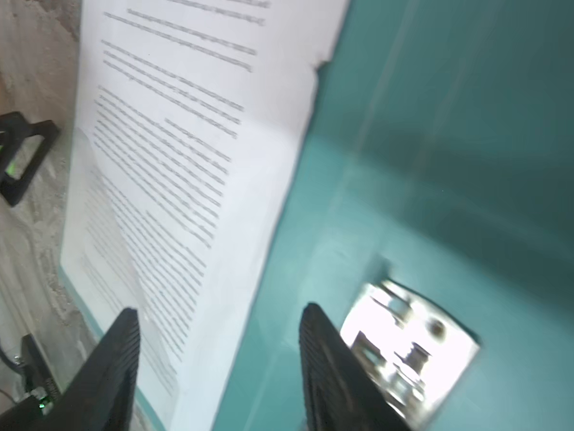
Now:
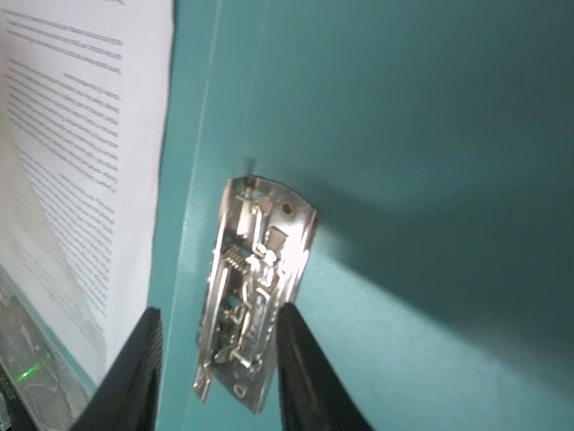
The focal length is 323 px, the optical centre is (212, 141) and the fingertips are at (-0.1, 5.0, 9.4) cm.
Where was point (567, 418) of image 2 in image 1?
out of view
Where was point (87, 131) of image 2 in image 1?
[186, 181]
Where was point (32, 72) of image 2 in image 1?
[127, 108]
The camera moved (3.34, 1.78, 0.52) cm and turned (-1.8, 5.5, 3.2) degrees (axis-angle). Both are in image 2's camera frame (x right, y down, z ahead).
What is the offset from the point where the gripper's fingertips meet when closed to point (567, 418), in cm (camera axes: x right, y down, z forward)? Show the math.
Same point in image 1: out of view, so can't triangulate
Depth ≈ 7.9 cm
Right of the camera ≈ 8.7 cm
Down from the camera ≈ 6.3 cm
From the fingertips = (right, down, depth) − fingertips = (8.7, 6.3, 7.9) − (-0.1, 5.0, 9.4) = (8.8, 1.3, -1.5) cm
Between the fingers? no
